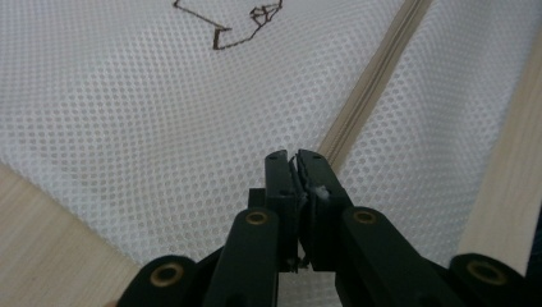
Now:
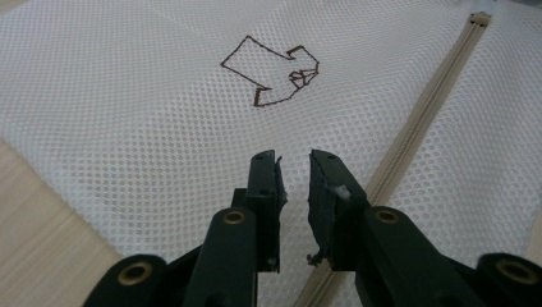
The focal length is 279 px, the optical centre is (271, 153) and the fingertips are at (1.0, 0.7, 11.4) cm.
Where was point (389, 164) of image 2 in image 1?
[351, 109]
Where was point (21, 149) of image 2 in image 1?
out of view
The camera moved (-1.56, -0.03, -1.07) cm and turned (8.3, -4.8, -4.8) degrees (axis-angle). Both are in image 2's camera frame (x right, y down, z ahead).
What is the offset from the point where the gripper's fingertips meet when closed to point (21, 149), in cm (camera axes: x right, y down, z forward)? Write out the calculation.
Match in image 1: out of view, so can't triangulate
Depth by eye ≈ 17.1 cm
Right of the camera ≈ -15.5 cm
Down from the camera ≈ -0.3 cm
From the fingertips = (right, down, depth) − fingertips = (-15.5, -0.3, 17.1) − (1.0, 0.7, 11.4) = (-16.5, -1.0, 5.7) cm
Between the fingers? no
